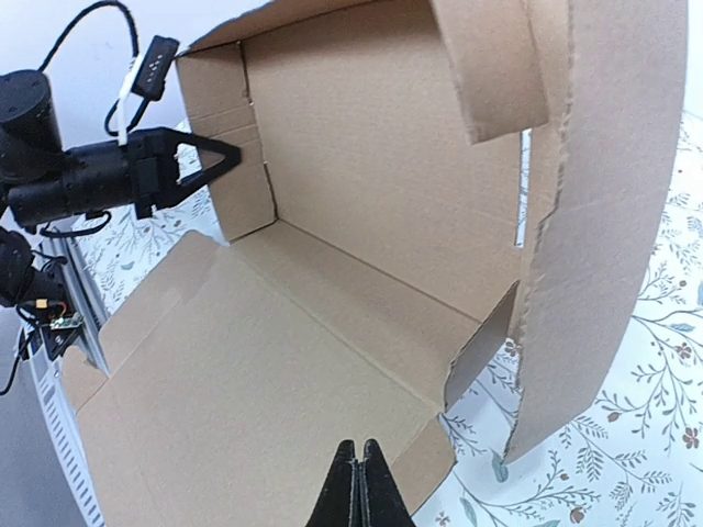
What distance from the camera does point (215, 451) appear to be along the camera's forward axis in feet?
0.70

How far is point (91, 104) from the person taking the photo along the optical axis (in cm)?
51.6

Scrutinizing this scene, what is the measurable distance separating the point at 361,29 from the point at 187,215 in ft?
1.18

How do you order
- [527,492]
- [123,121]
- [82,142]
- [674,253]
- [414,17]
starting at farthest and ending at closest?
[82,142], [674,253], [123,121], [527,492], [414,17]

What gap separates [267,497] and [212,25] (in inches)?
30.47

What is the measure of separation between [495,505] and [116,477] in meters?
0.28

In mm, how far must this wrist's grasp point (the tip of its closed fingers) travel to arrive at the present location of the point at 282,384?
147

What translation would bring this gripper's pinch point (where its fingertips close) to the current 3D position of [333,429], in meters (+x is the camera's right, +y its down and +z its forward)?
(-0.013, 0.043, 0.106)

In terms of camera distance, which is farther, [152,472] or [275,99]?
[275,99]

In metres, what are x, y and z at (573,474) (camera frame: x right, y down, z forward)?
(0.161, 0.155, 0.209)

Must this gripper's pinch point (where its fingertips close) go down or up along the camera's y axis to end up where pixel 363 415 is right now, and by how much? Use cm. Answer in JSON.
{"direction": "down", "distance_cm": 3.4}

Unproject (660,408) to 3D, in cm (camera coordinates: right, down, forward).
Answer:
(24.4, 11.7, 21.1)

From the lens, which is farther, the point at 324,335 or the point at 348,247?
the point at 348,247

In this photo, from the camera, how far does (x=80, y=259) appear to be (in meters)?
0.48

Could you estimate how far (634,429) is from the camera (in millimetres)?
211

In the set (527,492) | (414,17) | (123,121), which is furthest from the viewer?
(123,121)

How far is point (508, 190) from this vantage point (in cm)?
16.7

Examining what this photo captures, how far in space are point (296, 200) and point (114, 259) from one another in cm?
31.5

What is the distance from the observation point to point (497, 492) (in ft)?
0.72

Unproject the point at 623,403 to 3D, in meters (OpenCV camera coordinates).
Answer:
(0.211, 0.111, 0.225)

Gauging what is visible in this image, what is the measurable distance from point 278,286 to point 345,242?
0.06 metres

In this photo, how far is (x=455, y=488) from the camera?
9.00 inches

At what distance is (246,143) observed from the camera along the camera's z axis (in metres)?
0.32

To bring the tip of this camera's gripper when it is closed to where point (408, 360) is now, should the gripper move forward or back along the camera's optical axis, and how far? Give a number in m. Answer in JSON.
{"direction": "forward", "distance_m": 0.121}

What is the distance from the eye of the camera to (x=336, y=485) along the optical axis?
0.227 ft

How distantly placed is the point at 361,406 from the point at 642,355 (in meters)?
0.24

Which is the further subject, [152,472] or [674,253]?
[674,253]
